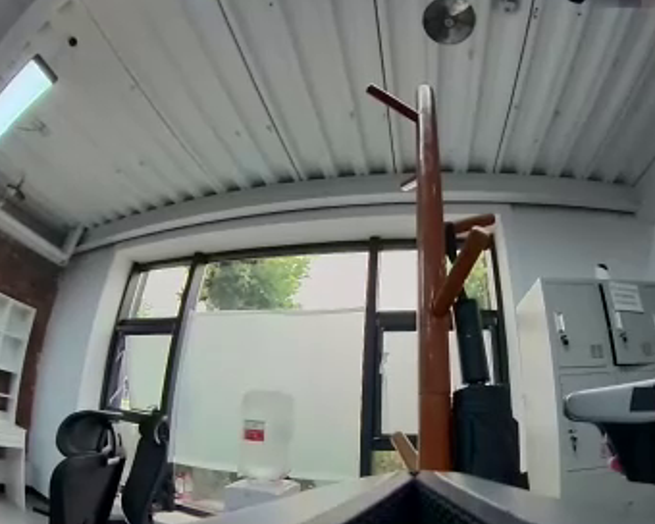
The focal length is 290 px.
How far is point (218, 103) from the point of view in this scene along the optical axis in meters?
1.893

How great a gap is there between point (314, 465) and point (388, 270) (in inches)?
61.46

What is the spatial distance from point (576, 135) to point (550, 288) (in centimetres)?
126.9

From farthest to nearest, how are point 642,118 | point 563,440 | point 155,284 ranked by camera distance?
point 155,284 > point 642,118 > point 563,440

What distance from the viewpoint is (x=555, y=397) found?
2.821ft

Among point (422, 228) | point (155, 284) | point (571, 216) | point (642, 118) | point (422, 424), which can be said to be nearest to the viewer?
point (422, 424)

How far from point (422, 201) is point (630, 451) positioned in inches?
13.41

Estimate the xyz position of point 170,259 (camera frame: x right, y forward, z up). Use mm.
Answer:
(-1662, 3145, 79)

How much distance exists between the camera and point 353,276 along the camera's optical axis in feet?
7.769

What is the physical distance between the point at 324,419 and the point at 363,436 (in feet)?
1.072

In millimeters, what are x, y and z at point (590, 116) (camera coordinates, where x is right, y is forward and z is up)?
(1575, 1368, 1078)

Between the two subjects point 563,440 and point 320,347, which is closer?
point 563,440

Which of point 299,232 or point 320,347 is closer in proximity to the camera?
point 320,347

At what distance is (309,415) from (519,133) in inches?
96.18

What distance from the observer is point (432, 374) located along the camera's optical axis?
242 mm

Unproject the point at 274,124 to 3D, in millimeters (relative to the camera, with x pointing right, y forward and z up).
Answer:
(-376, 2007, 918)

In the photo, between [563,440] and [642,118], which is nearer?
[563,440]

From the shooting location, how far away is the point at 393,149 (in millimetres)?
2039

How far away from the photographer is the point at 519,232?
183.3 centimetres

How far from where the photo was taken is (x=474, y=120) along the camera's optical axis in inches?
67.17

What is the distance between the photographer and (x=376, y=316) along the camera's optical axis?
205.2 cm

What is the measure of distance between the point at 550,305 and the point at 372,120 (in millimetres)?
1556

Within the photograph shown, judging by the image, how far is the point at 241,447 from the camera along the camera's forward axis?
52.41 inches
